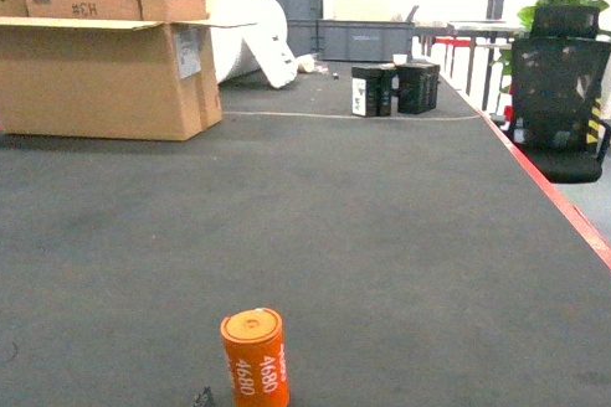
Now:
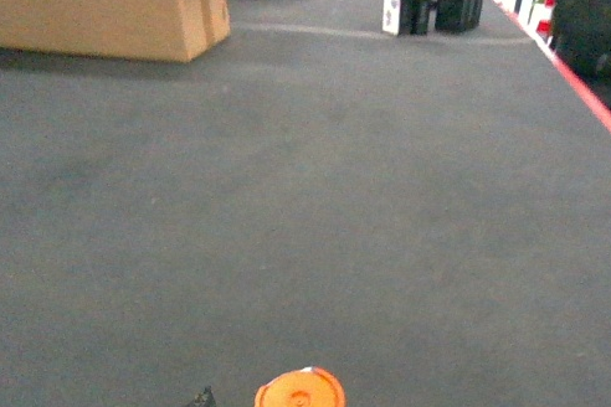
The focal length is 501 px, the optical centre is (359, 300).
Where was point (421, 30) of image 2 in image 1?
[385, 112]
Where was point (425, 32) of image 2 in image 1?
[388, 114]
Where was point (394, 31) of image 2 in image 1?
[361, 113]
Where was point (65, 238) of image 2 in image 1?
[83, 263]
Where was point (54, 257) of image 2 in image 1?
[74, 275]
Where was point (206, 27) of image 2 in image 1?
[202, 114]
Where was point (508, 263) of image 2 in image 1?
[434, 271]
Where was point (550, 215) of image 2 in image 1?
[474, 239]
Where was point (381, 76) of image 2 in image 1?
[347, 146]
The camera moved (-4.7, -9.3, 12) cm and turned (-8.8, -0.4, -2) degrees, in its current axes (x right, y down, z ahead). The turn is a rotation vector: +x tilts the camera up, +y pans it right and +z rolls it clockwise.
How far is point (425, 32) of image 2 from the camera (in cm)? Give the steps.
In image 1: (388, 114)
Lens distortion: small
Without the rotation = (388, 114) rotated by (8.8, 0.4, 2) degrees = (402, 22)
Parallax in x = 402 - 425 = -23 px
Pixels from centre = 402 - 359 = 43 px
Depth = (focal length × move right - pixels from centre × move ahead) / parallax = (501 × (-4.7) - 43 × 12) / (-23) = (-2354.7 - 516) / (-23) = -2870.7 / (-23) = 124.8 cm
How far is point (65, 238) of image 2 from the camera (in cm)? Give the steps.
In image 1: (83, 263)
Lens distortion: small
Without the rotation = (83, 263) rotated by (8.8, 0.4, 2) degrees = (84, 175)
Parallax in y = 175 - 238 = -63 px
Pixels from centre = 175 - 300 = -125 px
Depth = (focal length × move down - pixels from centre × move ahead) / parallax = (501 × (-9.3) - (-125) × 12) / (-63) = (-4659.3 - (-1500)) / (-63) = -3159.3 / (-63) = 50.1 cm
